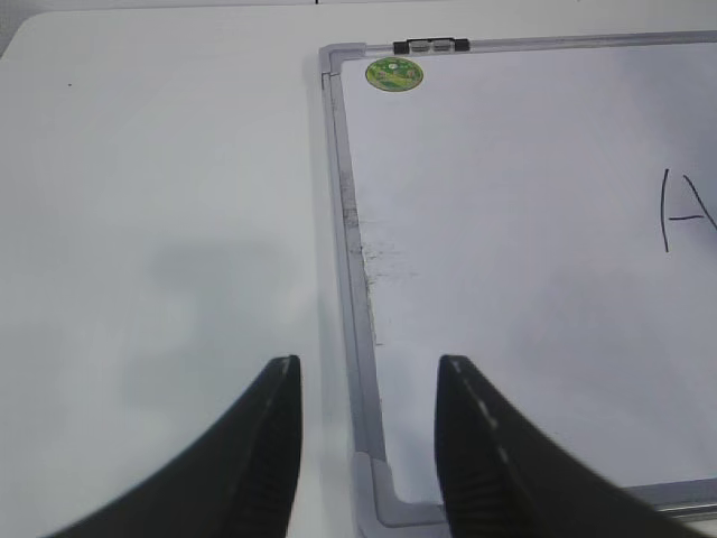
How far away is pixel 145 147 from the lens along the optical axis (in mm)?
457

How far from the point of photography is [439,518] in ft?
0.91

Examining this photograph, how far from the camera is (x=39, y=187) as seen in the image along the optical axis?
426 millimetres

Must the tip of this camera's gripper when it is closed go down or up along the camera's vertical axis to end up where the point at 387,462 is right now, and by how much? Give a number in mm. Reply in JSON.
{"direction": "down", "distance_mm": 82}

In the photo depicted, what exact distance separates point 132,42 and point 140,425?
40.5 centimetres

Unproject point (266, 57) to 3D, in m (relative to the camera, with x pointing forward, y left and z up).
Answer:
(0.542, 0.091, 0.188)

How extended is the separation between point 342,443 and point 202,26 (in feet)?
1.51

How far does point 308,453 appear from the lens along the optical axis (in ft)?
0.99

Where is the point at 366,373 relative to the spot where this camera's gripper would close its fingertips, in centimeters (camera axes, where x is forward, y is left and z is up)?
(20.8, -0.3, -4.2)

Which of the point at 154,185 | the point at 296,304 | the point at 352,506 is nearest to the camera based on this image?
the point at 352,506

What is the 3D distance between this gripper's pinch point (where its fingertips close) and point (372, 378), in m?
0.21

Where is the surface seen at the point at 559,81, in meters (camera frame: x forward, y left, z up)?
(0.516, -0.187, 0.157)

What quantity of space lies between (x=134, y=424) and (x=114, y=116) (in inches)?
11.32

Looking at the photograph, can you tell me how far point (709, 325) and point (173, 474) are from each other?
0.37 m

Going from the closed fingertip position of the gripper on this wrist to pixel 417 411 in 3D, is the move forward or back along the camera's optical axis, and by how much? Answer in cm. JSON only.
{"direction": "forward", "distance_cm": 19.4}

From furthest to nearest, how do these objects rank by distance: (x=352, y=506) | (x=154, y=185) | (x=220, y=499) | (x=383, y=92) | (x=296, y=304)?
(x=383, y=92) > (x=154, y=185) > (x=296, y=304) > (x=352, y=506) > (x=220, y=499)

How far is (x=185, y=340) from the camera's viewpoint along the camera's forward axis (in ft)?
1.13

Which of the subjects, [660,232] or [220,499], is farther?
[660,232]

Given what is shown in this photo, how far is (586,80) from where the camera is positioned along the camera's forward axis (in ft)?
1.70

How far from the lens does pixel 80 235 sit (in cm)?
39.7

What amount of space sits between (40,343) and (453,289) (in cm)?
26.1

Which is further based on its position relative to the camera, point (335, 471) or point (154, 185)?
point (154, 185)

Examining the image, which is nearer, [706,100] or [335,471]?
[335,471]

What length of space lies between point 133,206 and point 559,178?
0.33 metres

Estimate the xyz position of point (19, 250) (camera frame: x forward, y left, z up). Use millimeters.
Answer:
(387, 236, 0)

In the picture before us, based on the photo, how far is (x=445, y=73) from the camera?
524 mm

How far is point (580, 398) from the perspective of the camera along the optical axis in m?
0.32
